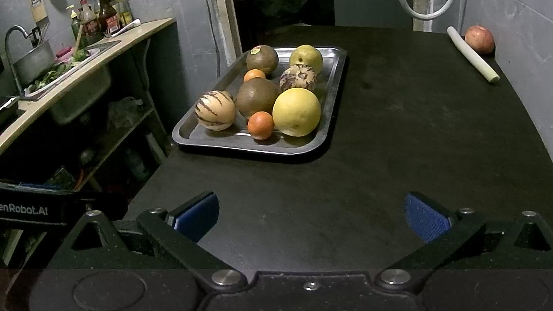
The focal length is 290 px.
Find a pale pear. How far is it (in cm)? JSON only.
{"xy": [306, 57], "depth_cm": 44.2}
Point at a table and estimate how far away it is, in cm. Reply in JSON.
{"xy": [405, 129], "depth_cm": 35.3}
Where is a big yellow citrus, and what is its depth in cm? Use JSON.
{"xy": [297, 111], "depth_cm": 32.4}
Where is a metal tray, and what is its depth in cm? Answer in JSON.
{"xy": [331, 106], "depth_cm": 38.4}
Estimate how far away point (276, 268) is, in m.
0.217
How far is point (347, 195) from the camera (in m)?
0.277
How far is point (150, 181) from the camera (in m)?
0.310
